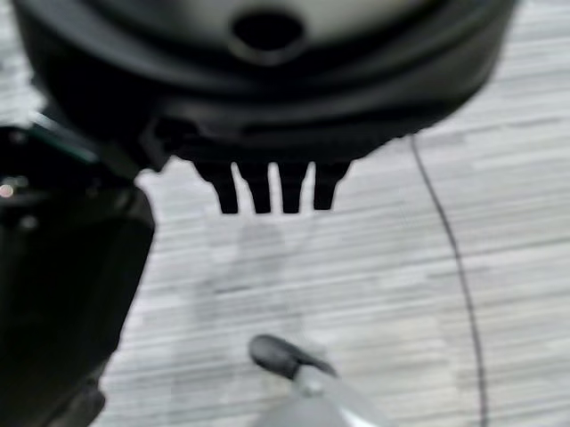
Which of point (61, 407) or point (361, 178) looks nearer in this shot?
point (61, 407)

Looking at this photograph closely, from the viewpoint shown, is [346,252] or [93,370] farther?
[346,252]

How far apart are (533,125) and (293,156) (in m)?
0.812

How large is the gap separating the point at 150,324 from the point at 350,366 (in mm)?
460

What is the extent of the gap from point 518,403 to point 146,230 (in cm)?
77.2

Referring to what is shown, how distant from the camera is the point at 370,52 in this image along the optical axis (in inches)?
2.12

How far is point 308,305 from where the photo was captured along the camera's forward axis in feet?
1.933

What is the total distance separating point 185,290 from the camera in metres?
0.630

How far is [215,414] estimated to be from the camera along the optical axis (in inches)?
23.05

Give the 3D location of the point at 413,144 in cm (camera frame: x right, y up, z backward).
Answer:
(30.3, 18.3, -63.1)

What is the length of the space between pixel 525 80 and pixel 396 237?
1.629 feet

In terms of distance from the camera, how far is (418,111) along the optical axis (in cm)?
6.2

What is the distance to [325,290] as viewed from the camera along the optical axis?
0.591 metres

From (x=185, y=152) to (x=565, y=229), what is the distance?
2.625 ft

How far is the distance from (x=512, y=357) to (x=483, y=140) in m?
0.468

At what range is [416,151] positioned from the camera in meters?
0.627

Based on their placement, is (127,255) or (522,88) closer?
(127,255)

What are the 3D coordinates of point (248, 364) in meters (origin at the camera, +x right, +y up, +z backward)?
(-0.078, -0.313, -0.593)

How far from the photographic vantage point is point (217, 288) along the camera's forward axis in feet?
2.044

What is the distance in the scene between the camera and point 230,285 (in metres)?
0.622

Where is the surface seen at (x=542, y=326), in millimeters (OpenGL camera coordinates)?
(529, -212, -545)
